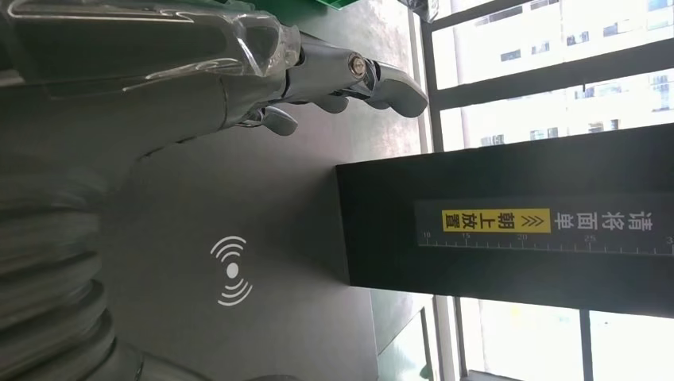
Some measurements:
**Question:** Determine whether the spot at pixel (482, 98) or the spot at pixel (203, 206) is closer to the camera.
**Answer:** spot at pixel (203, 206)

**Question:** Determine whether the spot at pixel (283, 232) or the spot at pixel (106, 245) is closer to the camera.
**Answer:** spot at pixel (106, 245)

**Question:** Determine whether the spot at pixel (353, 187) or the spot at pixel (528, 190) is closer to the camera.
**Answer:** spot at pixel (528, 190)

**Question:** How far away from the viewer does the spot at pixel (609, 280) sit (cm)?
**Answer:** 25.9

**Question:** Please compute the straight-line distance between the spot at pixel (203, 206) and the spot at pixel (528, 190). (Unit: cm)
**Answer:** 25.7

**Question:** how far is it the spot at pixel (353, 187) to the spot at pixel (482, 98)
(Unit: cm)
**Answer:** 229.3

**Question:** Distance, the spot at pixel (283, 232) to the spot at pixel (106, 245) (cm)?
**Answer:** 15.4

